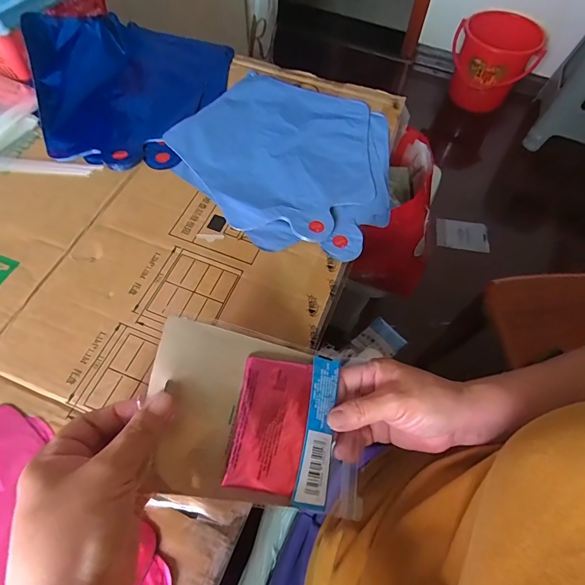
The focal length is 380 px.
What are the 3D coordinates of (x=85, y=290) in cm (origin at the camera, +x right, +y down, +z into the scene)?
(-18.7, -0.2, 34.1)

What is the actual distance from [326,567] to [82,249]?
0.366 metres

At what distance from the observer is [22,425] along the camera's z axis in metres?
0.285

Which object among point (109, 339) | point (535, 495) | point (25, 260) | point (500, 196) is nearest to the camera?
point (535, 495)

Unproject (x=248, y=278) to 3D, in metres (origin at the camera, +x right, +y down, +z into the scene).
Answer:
(-0.041, -0.013, 0.354)

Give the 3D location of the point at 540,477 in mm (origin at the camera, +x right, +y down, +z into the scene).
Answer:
(125, 93, 190)

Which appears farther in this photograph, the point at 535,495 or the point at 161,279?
the point at 161,279

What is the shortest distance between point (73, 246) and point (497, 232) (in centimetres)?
186.6

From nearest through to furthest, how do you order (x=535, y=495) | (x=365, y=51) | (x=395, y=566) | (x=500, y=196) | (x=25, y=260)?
1. (x=535, y=495)
2. (x=395, y=566)
3. (x=25, y=260)
4. (x=500, y=196)
5. (x=365, y=51)

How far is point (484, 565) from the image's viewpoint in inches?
7.17

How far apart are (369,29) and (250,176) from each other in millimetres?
2134

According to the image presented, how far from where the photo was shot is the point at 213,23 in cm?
124.0

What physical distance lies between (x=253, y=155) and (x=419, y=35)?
6.273ft

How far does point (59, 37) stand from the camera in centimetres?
44.1

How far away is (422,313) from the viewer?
116.1cm

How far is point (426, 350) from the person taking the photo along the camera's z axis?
3.913 ft

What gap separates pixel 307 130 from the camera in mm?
452

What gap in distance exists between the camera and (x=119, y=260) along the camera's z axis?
0.357 metres

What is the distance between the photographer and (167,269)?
35.6cm

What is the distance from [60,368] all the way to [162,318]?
88mm

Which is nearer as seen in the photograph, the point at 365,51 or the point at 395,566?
the point at 395,566

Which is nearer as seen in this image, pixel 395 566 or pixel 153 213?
pixel 395 566

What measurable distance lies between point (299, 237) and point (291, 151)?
0.409 ft
